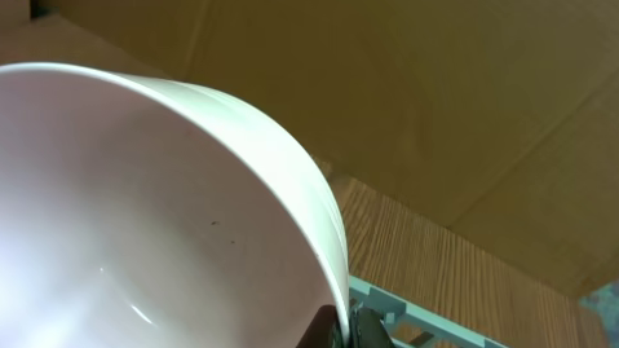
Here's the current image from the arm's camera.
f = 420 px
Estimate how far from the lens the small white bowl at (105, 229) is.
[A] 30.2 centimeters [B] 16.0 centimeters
B
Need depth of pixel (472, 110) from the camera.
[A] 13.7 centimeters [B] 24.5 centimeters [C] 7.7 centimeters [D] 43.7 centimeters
D
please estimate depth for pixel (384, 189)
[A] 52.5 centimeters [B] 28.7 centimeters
A
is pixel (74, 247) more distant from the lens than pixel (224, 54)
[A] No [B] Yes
A
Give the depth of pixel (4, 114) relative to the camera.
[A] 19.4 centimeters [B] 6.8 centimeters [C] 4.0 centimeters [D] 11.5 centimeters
D
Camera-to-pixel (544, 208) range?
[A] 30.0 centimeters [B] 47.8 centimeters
B
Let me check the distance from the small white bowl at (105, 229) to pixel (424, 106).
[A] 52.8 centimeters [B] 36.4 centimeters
B
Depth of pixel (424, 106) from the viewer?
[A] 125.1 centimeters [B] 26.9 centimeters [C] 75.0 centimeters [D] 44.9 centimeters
D
